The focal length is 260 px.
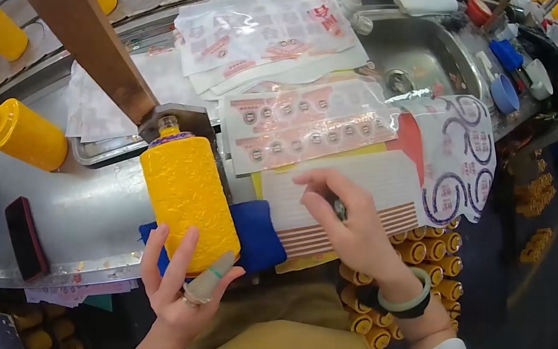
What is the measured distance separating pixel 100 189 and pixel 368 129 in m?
0.48

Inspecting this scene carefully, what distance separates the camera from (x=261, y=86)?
43.3 cm

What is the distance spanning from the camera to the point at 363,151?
43.1 centimetres

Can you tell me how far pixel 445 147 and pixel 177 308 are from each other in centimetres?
54.0

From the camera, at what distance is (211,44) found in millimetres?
428

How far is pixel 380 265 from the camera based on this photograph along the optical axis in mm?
254

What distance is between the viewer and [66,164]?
369 millimetres

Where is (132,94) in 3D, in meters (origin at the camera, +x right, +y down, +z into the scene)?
(-0.155, -0.083, 0.236)

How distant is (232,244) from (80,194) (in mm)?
309

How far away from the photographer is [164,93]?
41.9cm

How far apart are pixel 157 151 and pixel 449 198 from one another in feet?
1.70

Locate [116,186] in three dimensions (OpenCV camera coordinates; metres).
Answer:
(-0.272, 0.025, 0.380)

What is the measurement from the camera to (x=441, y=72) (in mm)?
613

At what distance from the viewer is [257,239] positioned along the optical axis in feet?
1.16

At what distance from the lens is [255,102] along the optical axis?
42.5 cm

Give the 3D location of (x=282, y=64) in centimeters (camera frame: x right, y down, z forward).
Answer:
(0.9, -19.8, 44.4)

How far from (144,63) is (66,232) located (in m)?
0.36

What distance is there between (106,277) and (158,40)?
0.46 metres
